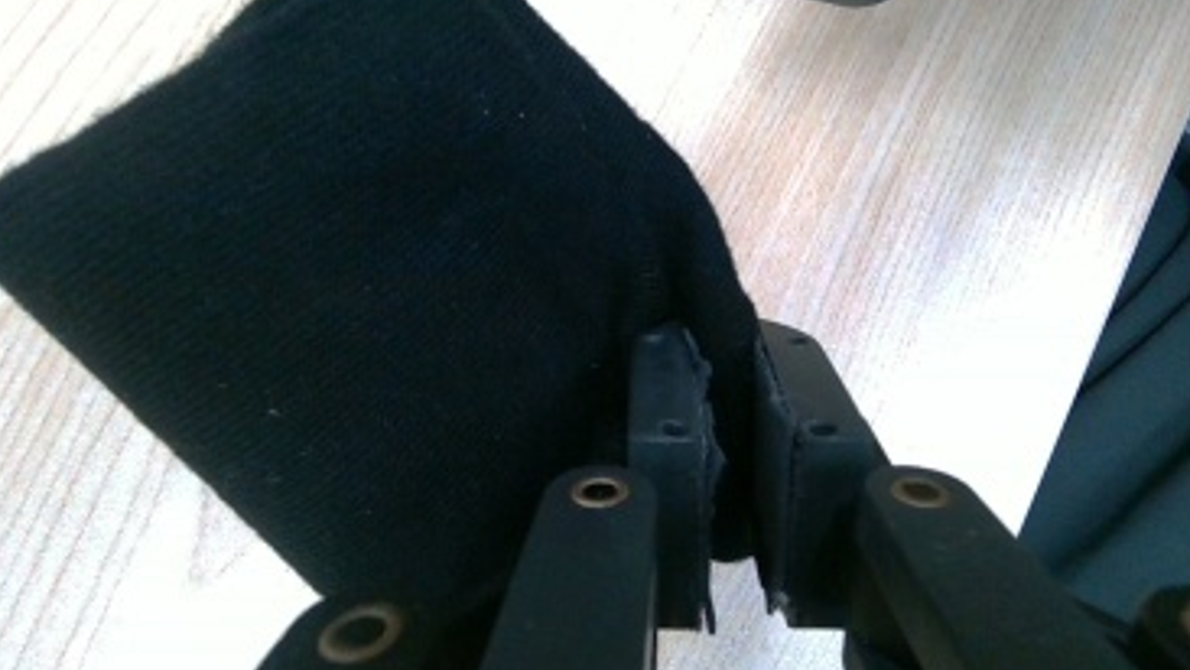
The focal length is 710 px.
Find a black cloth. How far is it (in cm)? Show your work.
Location: (352, 252)
Edges: (200, 472), (599, 81)
Span in the image = sqrt((599 - 200)^2 + (472 - 81)^2) = 559 px
Actual span: about 6.6 cm
Depth = focal length * actual span / span in the image = 710 * 6.6 / 559 = 8.4 cm
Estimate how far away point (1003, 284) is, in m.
0.140
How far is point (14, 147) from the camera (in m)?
0.119
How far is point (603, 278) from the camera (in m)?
0.093
